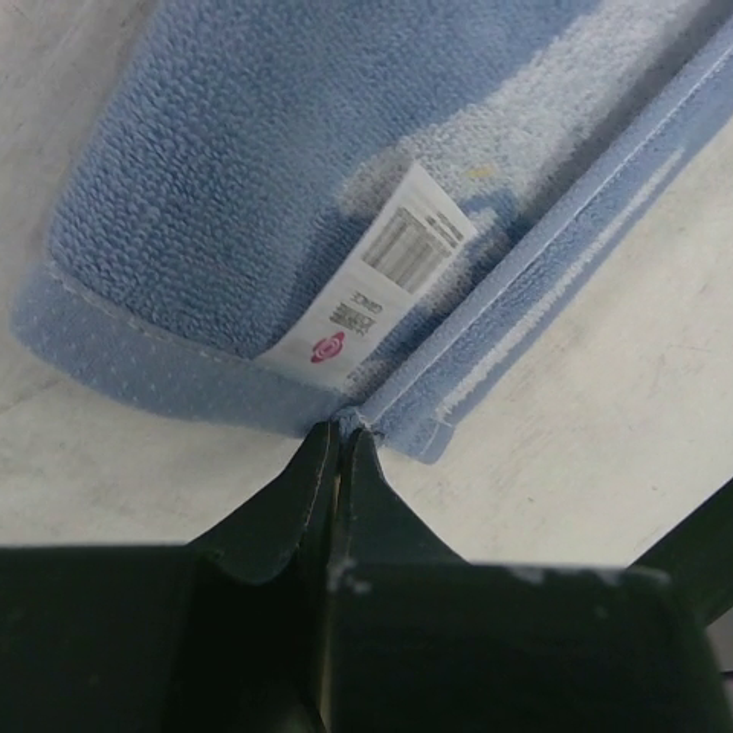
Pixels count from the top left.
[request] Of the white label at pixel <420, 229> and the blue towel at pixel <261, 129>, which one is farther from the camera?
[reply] white label
